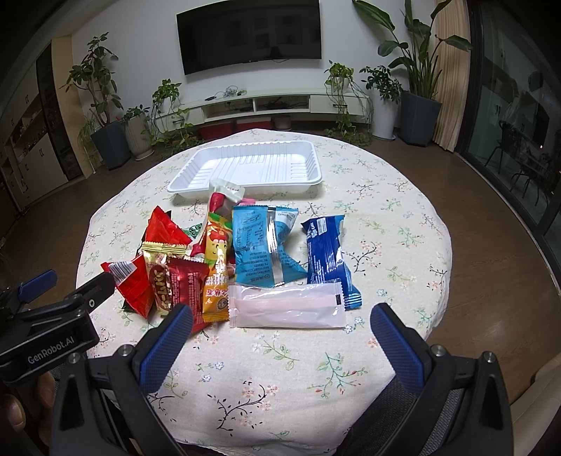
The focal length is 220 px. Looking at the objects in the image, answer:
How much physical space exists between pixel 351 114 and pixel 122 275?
6.808 ft

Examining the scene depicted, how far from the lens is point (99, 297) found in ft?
0.32

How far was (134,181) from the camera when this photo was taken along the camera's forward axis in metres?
0.47

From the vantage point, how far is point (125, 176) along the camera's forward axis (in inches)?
64.29

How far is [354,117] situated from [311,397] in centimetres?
220.9

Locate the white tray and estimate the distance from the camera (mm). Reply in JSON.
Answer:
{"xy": [196, 175], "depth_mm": 447}

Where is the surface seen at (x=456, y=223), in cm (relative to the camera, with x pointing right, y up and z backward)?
(110.3, 12.4, -102.0)

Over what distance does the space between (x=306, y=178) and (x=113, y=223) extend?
41.9 centimetres

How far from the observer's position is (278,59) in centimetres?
150.1

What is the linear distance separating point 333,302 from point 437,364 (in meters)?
0.15

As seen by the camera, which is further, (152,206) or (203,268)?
(152,206)

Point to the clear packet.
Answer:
[288, 309]

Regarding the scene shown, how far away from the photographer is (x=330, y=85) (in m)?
1.51

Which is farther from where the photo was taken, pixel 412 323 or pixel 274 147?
pixel 274 147

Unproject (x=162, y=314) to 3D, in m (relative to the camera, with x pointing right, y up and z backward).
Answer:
(-0.129, -0.077, -0.201)

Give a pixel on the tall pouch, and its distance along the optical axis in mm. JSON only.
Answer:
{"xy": [221, 196], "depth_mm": 273}

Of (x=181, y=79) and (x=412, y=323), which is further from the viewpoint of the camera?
(x=181, y=79)

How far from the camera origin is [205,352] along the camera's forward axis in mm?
180

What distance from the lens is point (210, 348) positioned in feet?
0.60

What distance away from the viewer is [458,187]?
1.29 m
